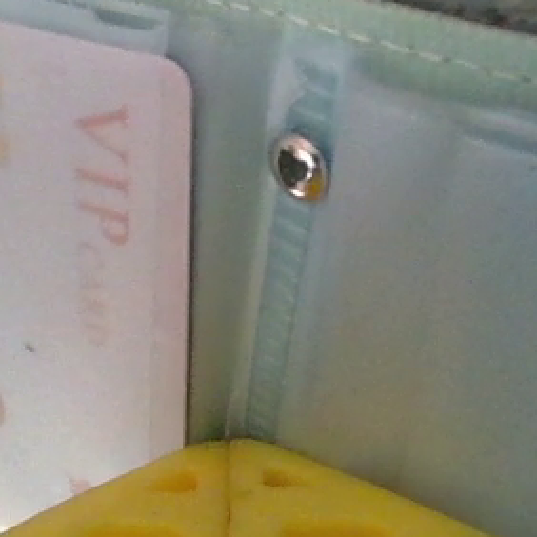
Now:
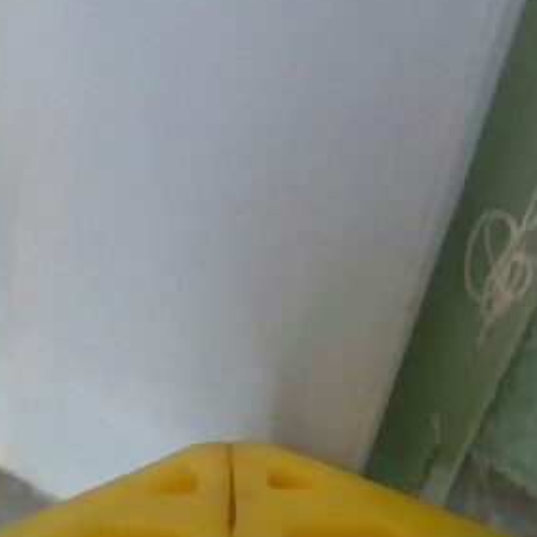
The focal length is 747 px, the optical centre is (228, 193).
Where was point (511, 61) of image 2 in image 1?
out of view
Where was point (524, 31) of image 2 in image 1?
out of view
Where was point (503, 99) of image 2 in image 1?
out of view
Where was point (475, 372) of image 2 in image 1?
out of view
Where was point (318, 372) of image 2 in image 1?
out of view
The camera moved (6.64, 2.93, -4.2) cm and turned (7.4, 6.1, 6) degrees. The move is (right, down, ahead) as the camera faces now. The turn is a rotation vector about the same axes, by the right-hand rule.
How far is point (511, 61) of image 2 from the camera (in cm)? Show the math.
Same point in image 1: out of view, so can't triangulate
Depth ~ 7.2 cm
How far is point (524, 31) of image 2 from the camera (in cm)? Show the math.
Same point in image 1: out of view, so can't triangulate
Depth ~ 7.1 cm
